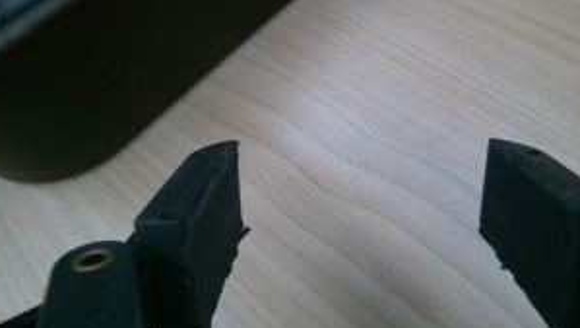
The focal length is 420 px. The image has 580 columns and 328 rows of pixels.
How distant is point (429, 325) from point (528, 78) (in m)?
0.105

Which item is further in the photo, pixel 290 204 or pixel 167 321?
pixel 290 204

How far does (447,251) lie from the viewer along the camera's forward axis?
13.8 cm

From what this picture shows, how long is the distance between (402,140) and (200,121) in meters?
0.082

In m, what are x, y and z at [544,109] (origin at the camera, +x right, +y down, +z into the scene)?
(0.099, -0.021, 0.154)

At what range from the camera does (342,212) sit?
151 millimetres

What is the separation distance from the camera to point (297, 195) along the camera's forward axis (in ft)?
0.513

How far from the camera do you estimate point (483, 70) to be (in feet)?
0.546

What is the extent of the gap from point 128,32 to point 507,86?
14.3 centimetres

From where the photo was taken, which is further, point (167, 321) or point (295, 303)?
point (295, 303)

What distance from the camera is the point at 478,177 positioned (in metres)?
0.148

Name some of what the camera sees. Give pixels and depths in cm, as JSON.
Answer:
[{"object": "dark outer wall", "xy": [156, 32], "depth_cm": 15.2}]

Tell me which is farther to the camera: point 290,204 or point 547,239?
point 290,204

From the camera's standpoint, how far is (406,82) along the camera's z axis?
17.0 cm

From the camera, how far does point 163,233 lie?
0.223 feet

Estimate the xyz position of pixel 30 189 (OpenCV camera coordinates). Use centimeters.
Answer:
(-10.2, 1.0, 17.6)

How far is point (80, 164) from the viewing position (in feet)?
0.556

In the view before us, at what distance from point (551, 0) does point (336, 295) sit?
0.160 meters
